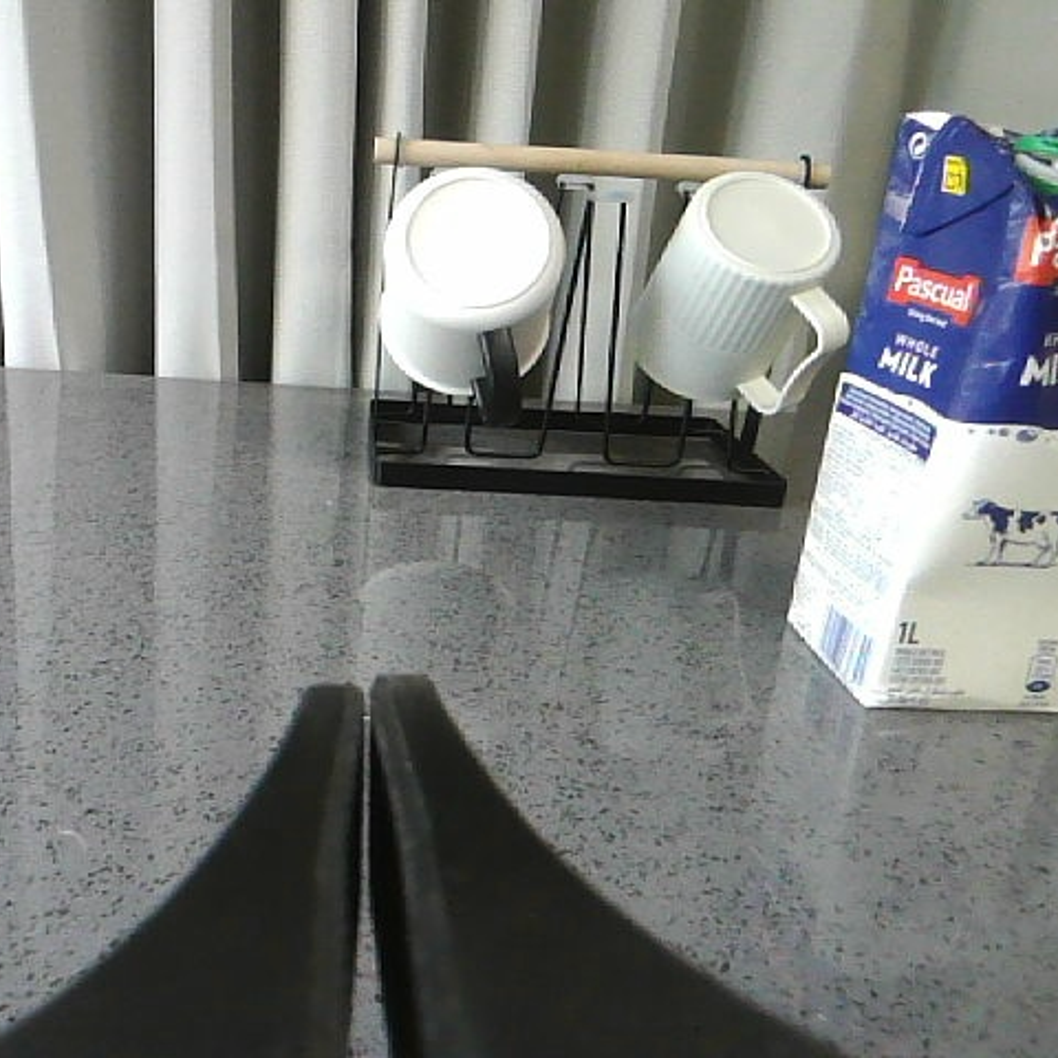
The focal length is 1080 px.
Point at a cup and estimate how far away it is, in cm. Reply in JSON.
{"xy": [752, 247], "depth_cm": 52.7}
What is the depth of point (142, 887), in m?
0.29
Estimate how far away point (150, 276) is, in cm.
78.4
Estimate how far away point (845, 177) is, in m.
0.74
